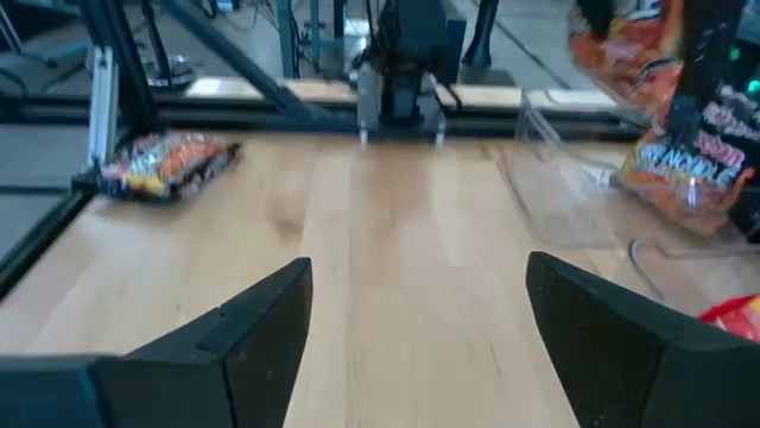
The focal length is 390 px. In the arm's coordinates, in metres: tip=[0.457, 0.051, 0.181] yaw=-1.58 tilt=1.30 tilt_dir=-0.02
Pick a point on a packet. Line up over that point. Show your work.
Packet: pixel (159, 171)
Spot straight below the gripper: below the image
Offset right in the image ~ -0.230 m
Offset up in the image ~ 0.265 m
Image right, in the arm's axes = (cos(yaw), sin(yaw)) = (cos(-1.58), sin(-1.58)) = (-0.009, -1.000)
Image up, in the arm's axes = (-sin(yaw), cos(yaw)) = (1.000, -0.009)
Move = offset right * image right + offset up * image up = -0.230 * (-0.009, -1.000) + 0.265 * (1.000, -0.009) = (0.267, 0.228) m
Target = tip + move = (0.457, 0.051) + (0.267, 0.228) = (0.724, 0.279) m
Distance to move = sqrt(0.267**2 + 0.228**2) = 0.351 m
Already lined up (within 0.02 m)? 0.351 >= 0.02, so no
